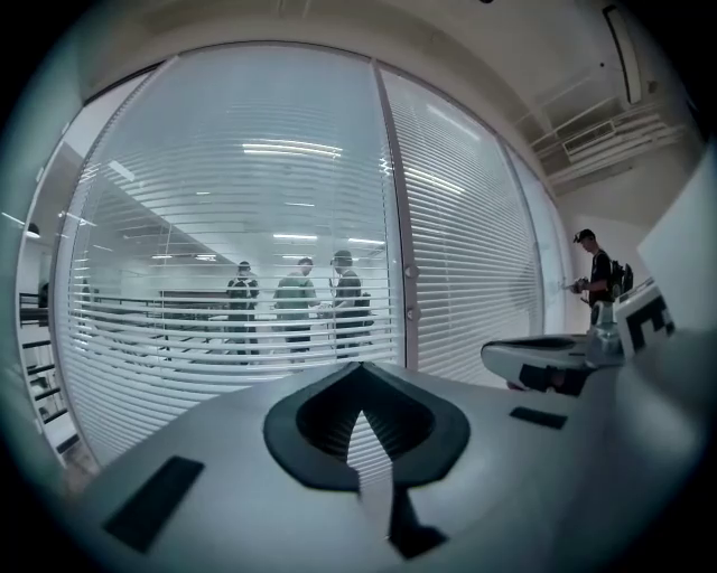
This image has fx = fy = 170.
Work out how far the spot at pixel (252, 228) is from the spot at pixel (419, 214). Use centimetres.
Roughly 40 centimetres in a straight line.

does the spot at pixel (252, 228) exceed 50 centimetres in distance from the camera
No.

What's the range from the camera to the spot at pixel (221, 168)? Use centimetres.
About 27 centimetres.

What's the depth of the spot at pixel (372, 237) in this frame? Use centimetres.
Depth: 38 centimetres.

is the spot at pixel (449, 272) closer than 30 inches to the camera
Yes.

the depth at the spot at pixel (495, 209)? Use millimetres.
I'd say 577 millimetres.

